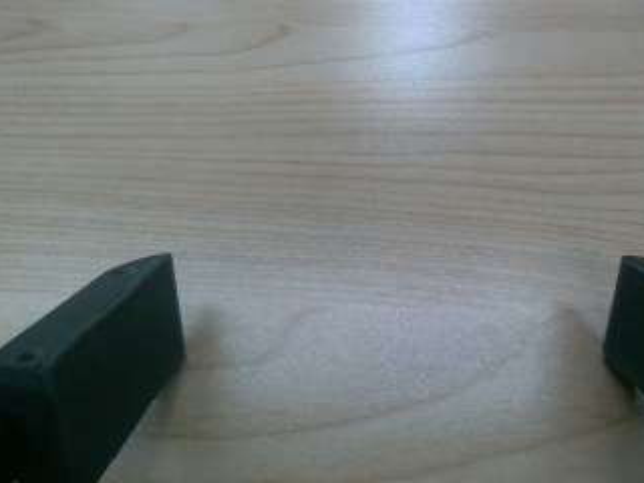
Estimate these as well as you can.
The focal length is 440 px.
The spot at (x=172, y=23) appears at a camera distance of 5.9 inches.
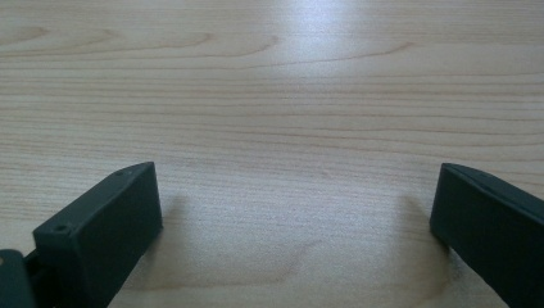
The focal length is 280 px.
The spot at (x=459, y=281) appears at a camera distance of 3.4 inches.
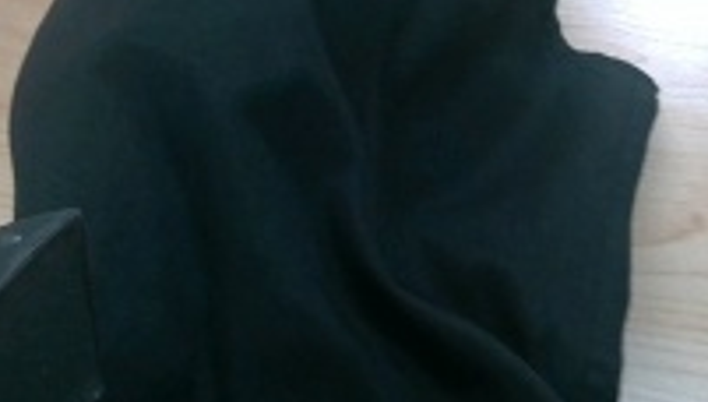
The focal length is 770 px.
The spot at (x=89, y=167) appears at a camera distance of 5.3 inches.
